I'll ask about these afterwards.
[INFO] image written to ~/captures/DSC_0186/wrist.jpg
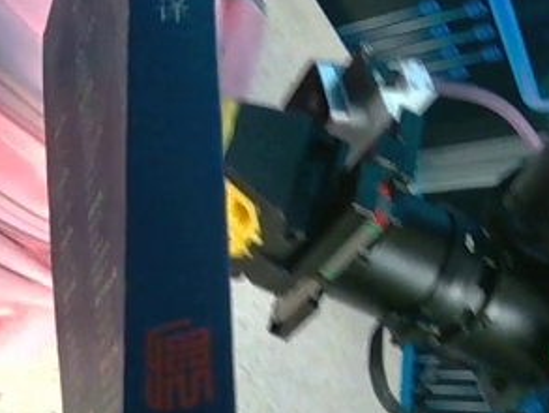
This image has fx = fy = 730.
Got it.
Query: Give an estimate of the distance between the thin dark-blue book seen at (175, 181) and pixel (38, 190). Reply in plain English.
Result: Approximately 8 in.
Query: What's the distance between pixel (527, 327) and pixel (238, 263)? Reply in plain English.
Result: About 5 in apart.
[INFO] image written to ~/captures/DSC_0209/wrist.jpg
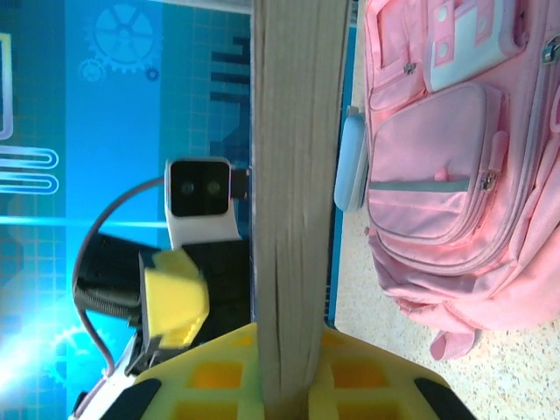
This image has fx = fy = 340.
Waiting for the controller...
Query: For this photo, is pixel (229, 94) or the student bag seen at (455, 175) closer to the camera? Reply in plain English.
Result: The student bag seen at (455, 175), by the look of it.
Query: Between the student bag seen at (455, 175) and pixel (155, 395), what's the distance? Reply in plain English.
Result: My estimate is 12 in.
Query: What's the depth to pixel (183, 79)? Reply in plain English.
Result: 29 in or so.
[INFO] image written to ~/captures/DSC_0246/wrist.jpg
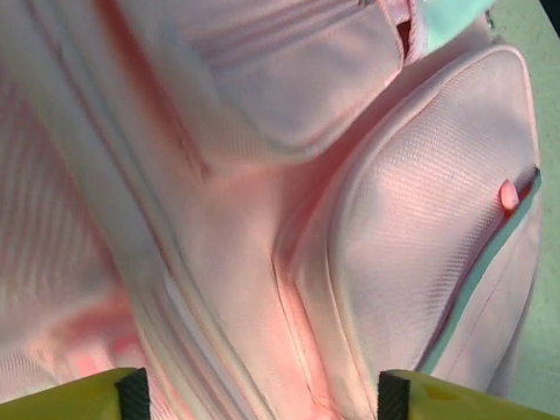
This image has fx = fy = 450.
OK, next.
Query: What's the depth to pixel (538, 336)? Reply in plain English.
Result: It's about 21 in away.
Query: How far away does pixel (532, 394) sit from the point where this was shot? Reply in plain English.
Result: About 21 in from the camera.
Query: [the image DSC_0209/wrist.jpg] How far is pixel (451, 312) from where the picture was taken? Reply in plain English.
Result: The camera is 12 in from pixel (451, 312).
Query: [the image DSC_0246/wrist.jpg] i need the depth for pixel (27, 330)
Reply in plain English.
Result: 7 in from the camera.
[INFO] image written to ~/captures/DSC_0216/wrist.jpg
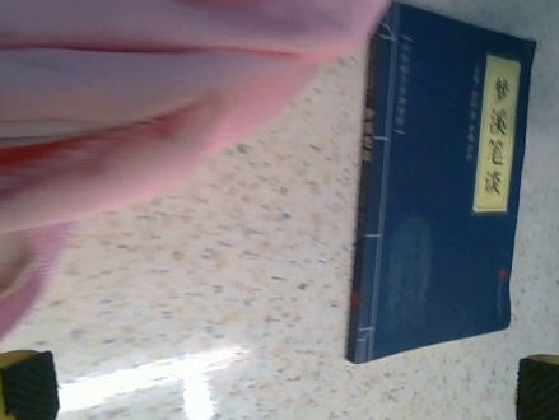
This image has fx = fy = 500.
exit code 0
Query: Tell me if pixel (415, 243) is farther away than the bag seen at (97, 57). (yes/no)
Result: yes
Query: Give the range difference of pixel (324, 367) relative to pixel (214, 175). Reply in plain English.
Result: 2 in more distance.
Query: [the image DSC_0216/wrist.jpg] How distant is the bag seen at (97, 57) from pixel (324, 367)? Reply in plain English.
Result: Best guess: 8 in.
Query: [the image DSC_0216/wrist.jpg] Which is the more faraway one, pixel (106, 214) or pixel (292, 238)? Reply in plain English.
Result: The more distant is pixel (292, 238).
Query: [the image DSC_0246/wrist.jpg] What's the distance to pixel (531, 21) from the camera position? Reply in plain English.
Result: It's about 19 in away.
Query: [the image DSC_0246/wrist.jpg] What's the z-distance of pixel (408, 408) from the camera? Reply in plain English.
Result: The depth is 3 in.
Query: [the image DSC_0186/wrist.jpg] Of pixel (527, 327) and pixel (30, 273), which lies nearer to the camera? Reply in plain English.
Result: Pixel (30, 273), by the look of it.
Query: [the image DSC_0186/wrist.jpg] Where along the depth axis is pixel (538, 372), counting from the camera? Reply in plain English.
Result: Depth: 13 in.
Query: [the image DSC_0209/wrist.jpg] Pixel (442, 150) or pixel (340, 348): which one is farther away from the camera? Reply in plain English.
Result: Pixel (442, 150) is further.
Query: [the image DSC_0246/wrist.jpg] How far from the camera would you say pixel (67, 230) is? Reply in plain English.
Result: Maybe 7 in.
